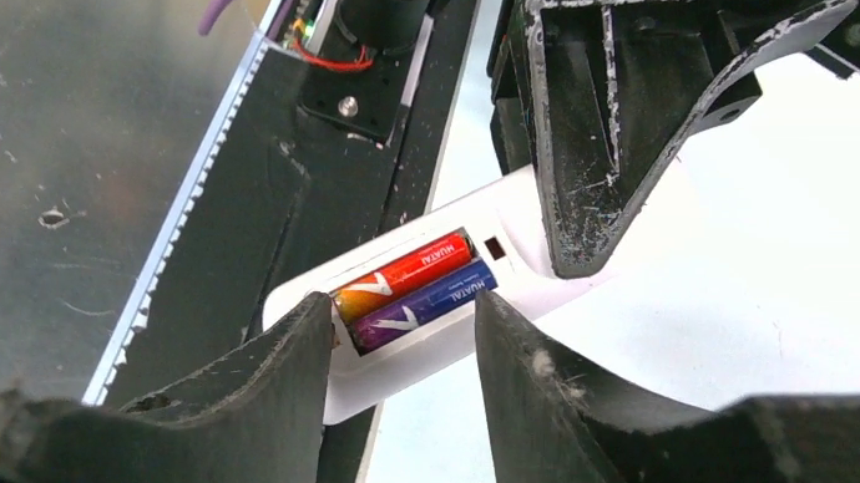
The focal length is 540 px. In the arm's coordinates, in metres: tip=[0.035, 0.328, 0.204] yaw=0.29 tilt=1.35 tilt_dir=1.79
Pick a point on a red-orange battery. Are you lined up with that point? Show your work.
Red-orange battery: pixel (424, 265)
Where the gripper would land if lowered vertically: (397, 306)
Error right in the picture ≈ 0.007 m
Error up in the picture ≈ 0.012 m
Picture right, in the arm's axes = (cos(yaw), sin(yaw)) = (cos(0.29), sin(0.29)) = (0.958, 0.286)
Picture up, in the arm's axes = (-sin(yaw), cos(yaw)) = (-0.286, 0.958)
Move = error right × picture right + error up × picture up = 0.007 × (0.958, 0.286) + 0.012 × (-0.286, 0.958) = (0.003, 0.013) m
Goal = tip + move = (0.035, 0.328) + (0.003, 0.013) = (0.038, 0.341) m
Distance to move = √(0.003² + 0.013²) = 0.013 m
Lined up (within 0.02 m)? 0.013 < 0.02, so yes
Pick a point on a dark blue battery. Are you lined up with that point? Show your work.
Dark blue battery: pixel (453, 290)
Where the gripper would land if lowered vertically: (397, 306)
Error right in the picture ≈ 0.015 m
Error up in the picture ≈ 0.004 m
Picture right, in the arm's axes = (cos(yaw), sin(yaw)) = (cos(0.29), sin(0.29)) = (0.958, 0.286)
Picture up, in the arm's axes = (-sin(yaw), cos(yaw)) = (-0.286, 0.958)
Move = error right × picture right + error up × picture up = 0.015 × (0.958, 0.286) + 0.004 × (-0.286, 0.958) = (0.013, 0.008) m
Goal = tip + move = (0.035, 0.328) + (0.013, 0.008) = (0.048, 0.336) m
Distance to move = √(0.013² + 0.008²) = 0.015 m
Lined up (within 0.02 m)? 0.015 < 0.02, so yes
